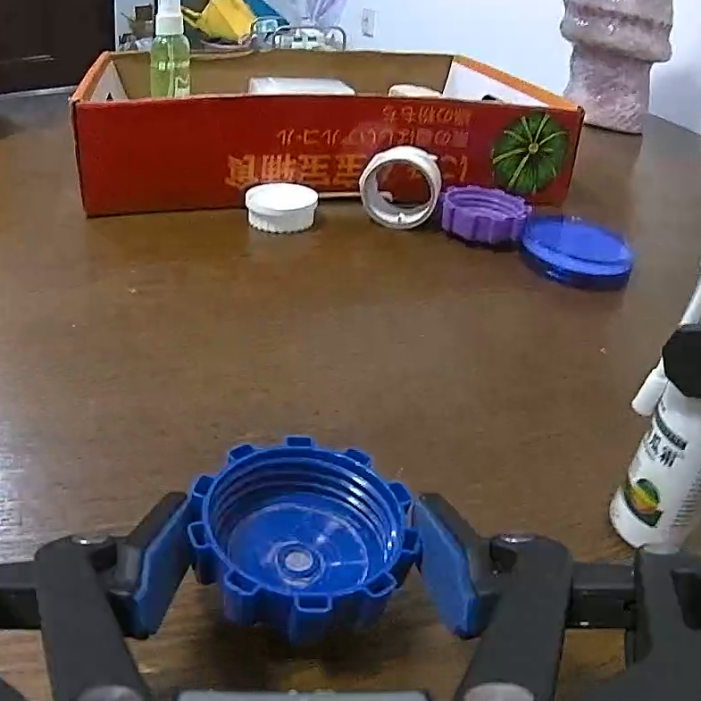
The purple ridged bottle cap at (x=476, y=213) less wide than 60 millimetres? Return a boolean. True
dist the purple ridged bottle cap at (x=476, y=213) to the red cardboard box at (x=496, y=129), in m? The distance is about 0.079 metres.
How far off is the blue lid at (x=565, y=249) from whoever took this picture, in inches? I'd estimate 13.3 inches.
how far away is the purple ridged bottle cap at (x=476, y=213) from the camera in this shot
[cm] Approximately 35.5 centimetres.
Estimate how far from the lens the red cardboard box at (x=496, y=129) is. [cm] The red cardboard box at (x=496, y=129) sits about 39.3 centimetres away.
